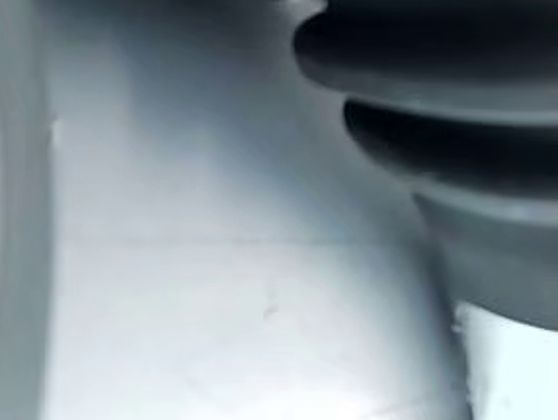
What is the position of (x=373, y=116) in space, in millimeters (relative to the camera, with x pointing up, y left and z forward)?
(11, -11, 71)

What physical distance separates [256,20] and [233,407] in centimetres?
4.7

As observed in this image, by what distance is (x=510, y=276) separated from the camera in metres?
0.07

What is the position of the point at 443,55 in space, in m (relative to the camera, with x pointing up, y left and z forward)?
(0.015, -0.015, 0.058)

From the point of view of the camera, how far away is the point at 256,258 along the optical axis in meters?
0.07

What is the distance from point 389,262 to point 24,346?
4.5cm

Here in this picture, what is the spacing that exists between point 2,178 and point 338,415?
0.05 meters

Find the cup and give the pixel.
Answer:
[149, 317]

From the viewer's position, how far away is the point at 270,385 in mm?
69

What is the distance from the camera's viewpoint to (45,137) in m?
0.06

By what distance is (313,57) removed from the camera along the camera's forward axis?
0.222 ft

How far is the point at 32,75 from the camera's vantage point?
0.06 m

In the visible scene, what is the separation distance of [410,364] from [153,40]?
0.05 m

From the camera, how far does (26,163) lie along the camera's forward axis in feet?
0.21

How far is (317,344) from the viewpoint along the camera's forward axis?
0.07 metres
